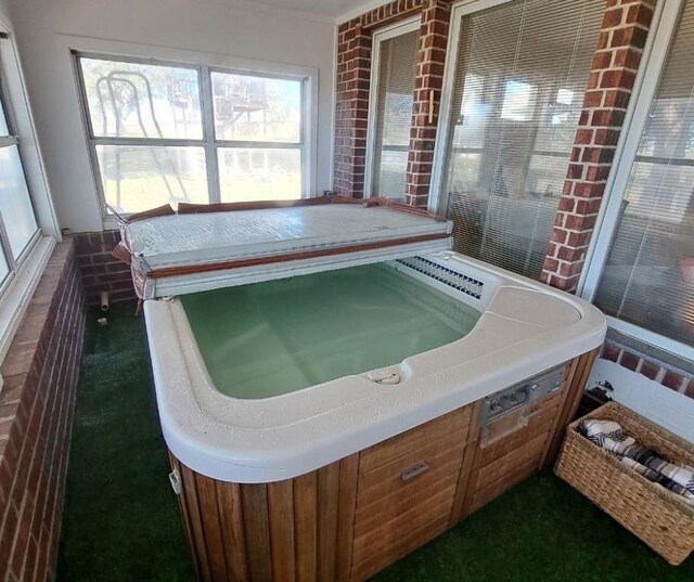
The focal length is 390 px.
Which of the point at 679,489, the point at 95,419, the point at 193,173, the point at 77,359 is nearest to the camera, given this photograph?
the point at 679,489

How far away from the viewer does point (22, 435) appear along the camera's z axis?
111 centimetres

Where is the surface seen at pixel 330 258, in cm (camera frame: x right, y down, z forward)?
(-7, -14, 165)

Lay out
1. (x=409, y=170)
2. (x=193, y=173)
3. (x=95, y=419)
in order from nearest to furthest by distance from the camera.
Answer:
(x=95, y=419), (x=409, y=170), (x=193, y=173)

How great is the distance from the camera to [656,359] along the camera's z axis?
159 cm

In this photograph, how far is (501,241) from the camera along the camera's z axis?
2193 millimetres

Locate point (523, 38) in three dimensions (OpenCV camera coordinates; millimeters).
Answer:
(885, -1269, 1946)

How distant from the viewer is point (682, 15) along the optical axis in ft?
4.60

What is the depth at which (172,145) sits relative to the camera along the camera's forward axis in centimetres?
296

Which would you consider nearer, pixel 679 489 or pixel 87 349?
pixel 679 489

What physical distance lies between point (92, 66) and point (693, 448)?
3841 millimetres

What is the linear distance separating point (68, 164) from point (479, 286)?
2786mm

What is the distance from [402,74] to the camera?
2.76 metres

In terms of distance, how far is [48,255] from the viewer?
2.31 m

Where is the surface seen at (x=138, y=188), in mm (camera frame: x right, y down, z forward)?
(-1588, -784, 2949)

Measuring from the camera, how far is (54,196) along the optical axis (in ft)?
8.72

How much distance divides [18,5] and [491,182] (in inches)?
117

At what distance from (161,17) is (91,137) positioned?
3.07 ft

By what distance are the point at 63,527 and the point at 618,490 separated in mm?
2020

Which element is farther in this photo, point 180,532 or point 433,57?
point 433,57

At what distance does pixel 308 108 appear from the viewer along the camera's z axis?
332cm

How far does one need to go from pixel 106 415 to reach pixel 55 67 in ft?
7.24

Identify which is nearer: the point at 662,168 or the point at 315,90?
the point at 662,168
